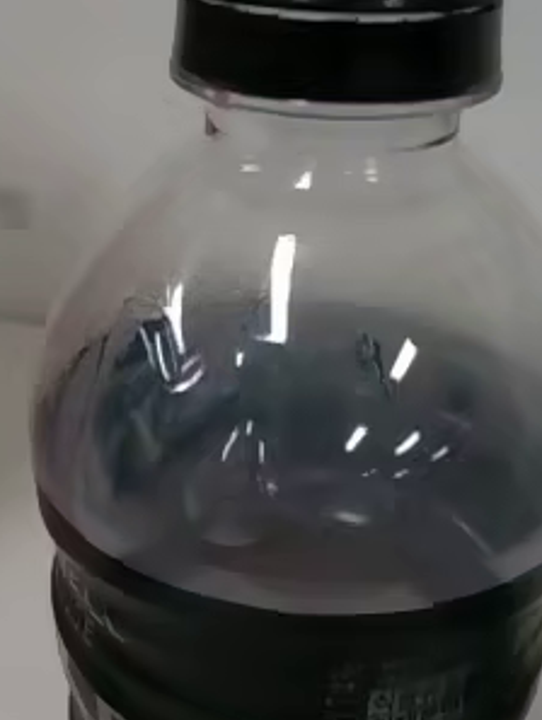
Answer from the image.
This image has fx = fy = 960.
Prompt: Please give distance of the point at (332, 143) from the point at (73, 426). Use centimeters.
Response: About 4.0 cm apart.

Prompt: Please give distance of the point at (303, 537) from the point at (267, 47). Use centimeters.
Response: About 4.6 cm apart.

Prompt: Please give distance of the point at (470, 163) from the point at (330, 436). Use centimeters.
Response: About 25.9 cm apart.

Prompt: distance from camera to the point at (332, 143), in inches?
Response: That's 3.8 in.

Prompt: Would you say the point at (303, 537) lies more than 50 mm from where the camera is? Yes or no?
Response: yes

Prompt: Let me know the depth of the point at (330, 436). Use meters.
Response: The point at (330, 436) sits about 0.095 m away.

